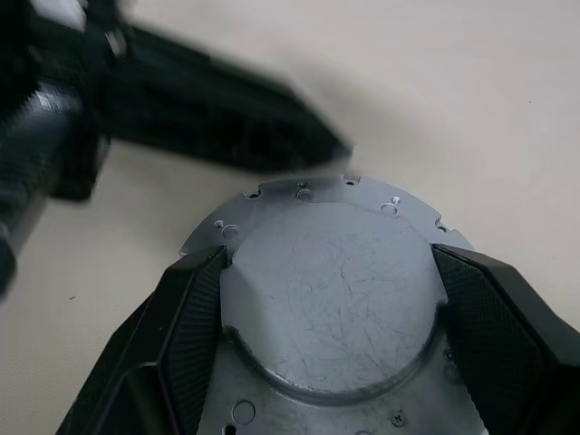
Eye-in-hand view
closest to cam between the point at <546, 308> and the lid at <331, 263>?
point at <546, 308>
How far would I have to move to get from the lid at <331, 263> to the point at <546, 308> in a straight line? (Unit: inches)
1.8
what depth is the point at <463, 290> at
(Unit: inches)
3.2
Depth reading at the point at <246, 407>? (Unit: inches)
3.1
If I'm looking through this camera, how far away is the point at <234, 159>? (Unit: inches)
4.1
